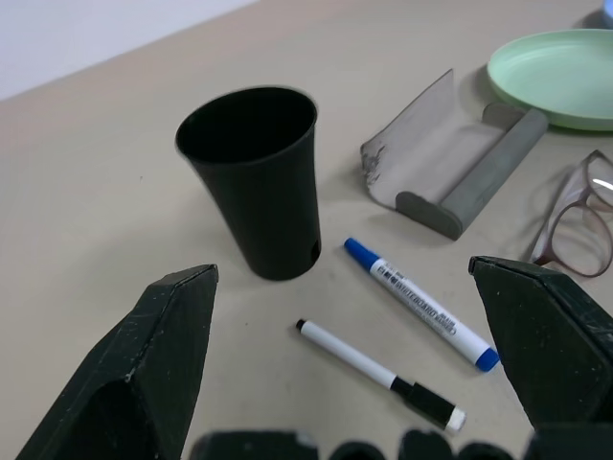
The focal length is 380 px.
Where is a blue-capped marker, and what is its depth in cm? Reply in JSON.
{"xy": [465, 340], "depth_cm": 21.0}
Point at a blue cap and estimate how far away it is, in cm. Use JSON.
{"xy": [367, 258], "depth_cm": 25.4}
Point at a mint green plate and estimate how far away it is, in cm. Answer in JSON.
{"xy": [531, 79], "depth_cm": 36.5}
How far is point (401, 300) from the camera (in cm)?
23.8
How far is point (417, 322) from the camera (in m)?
0.229
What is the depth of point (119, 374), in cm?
5.9
